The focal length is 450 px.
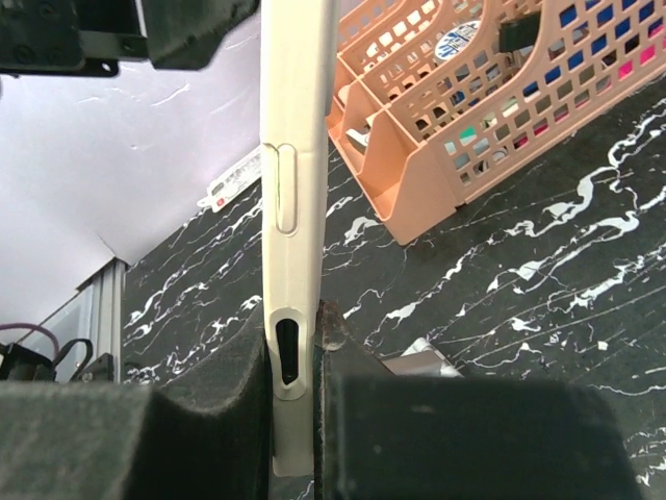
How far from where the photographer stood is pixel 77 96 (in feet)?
1.944

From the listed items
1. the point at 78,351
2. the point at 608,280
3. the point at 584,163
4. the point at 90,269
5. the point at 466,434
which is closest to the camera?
the point at 466,434

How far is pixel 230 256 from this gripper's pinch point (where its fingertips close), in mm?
461

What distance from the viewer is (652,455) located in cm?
26.1

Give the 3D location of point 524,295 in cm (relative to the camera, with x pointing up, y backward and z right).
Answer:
(-3.5, -35.5, 15.0)

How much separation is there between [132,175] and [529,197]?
56.1 centimetres

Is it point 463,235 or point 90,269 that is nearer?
point 463,235

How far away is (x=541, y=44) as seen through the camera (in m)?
0.351

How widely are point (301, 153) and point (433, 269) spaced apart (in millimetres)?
345

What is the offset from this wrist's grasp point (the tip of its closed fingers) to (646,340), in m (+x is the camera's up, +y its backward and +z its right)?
(-0.039, -0.146, 0.216)

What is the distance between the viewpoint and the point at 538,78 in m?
0.371

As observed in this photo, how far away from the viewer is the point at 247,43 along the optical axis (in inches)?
24.65

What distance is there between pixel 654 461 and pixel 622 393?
0.134 ft

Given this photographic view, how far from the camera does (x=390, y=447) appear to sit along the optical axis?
3.1 centimetres

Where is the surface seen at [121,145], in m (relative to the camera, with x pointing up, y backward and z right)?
(0.153, -0.652, -0.310)

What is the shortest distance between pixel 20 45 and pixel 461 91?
1.314ft

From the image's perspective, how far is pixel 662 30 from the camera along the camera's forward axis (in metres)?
0.380

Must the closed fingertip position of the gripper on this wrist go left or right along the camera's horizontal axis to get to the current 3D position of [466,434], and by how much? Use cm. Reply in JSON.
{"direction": "right", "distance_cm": 2.1}

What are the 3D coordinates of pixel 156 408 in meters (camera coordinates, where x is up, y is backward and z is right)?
(-0.012, -0.033, -0.013)

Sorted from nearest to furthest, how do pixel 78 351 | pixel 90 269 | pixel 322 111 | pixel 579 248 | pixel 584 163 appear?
pixel 322 111
pixel 579 248
pixel 584 163
pixel 78 351
pixel 90 269

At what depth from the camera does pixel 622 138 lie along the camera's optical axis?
388 millimetres

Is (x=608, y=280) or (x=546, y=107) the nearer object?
(x=608, y=280)

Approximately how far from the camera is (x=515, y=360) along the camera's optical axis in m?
0.331

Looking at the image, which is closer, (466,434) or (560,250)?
(466,434)

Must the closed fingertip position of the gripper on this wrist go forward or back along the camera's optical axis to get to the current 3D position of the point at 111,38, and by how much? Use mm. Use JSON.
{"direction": "forward", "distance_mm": 30}

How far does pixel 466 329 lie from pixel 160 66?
0.291 meters

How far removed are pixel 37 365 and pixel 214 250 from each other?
24.8cm
